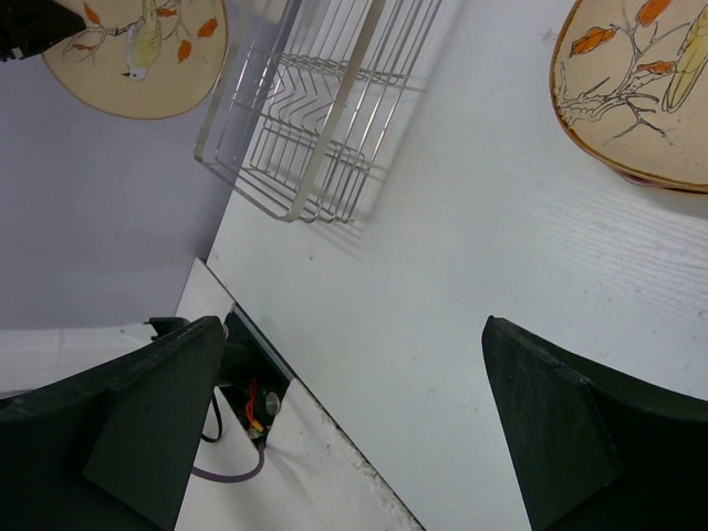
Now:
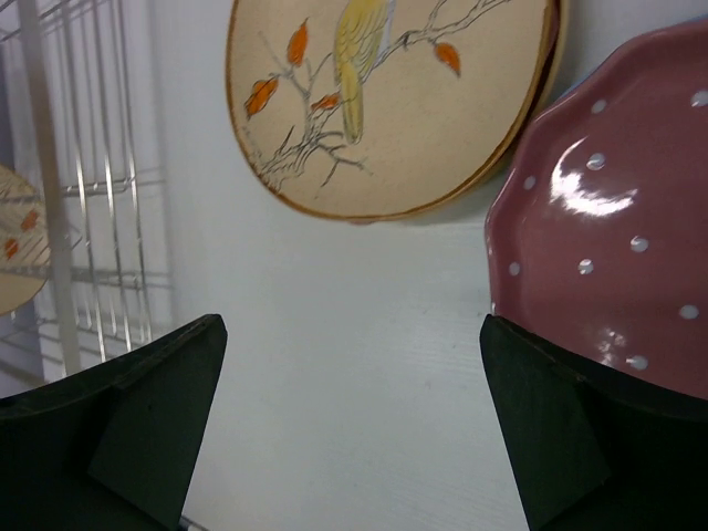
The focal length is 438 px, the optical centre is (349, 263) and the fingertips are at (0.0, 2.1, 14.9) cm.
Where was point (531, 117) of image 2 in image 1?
out of view
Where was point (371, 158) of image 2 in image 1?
[678, 130]
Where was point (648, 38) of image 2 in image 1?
out of view
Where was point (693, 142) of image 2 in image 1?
out of view
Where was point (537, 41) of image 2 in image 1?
out of view
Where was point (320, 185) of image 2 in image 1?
[613, 136]
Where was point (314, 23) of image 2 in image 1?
out of view
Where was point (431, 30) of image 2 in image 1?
out of view
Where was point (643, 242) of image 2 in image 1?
out of view
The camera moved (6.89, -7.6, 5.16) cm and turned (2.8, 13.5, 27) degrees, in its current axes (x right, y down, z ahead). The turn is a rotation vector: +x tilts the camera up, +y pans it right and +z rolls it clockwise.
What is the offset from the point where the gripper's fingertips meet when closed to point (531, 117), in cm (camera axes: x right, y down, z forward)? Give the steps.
Match in image 1: out of view, so can't triangulate
Estimated depth ~ 20.7 cm
Right of the camera = (x - centre x) * depth / focal length = (531 - 349) * 20.7 / 438 = 8.6 cm
Down from the camera = (y - centre y) * depth / focal length = (117 - 263) * 20.7 / 438 = -6.9 cm
Offset = (right, down, depth) - fingertips = (8.6, -6.9, 20.7) - (0.0, 2.1, 14.9) = (8.6, -9.0, 5.8) cm
Between the fingers? no
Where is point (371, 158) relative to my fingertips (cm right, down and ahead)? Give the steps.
Match in image 1: (678, 130)
Lens distortion: small
Corrected for the turn = (678, 130) rotated by (-2.8, -13.5, -27) degrees = (463, 71)
Shift in x = 463 - 371 = 92 px
Pixels from centre = 463 - 349 = 114 px
Depth = (focal length * move right - pixels from centre * move ahead) / shift = (438 * 6.89 - 114 * 5.16) / 92 = (3017.82 - 588.24) / 92 = 2429.58 / 92 = 26.4 cm
Right of the camera = (x - centre x) * depth / focal length = (371 - 349) * 26.4 / 438 = 1.3 cm
Down from the camera = (y - centre y) * depth / focal length = (158 - 263) * 26.4 / 438 = -6.3 cm
Offset = (right, down, depth) - fingertips = (1.3, -6.3, 26.4) - (0.0, 2.1, 14.9) = (1.3, -8.4, 11.5) cm
Between the fingers? no
